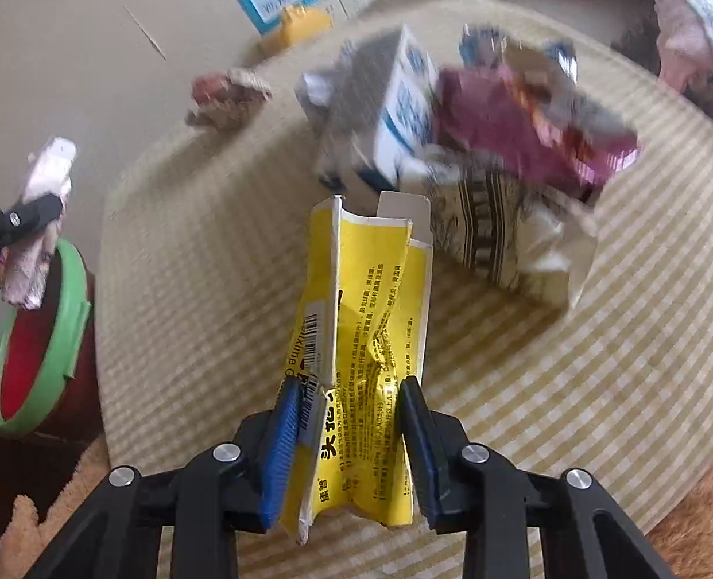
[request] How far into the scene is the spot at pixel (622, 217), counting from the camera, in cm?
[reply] 15.3 cm
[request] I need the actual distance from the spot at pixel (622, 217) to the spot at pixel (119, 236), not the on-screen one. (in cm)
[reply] 41.6 cm
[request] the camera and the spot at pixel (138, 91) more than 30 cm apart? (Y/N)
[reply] Y
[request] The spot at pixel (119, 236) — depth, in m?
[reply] 0.299 m
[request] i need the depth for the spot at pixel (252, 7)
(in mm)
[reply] 524 mm
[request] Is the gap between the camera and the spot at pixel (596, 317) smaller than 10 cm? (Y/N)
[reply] N
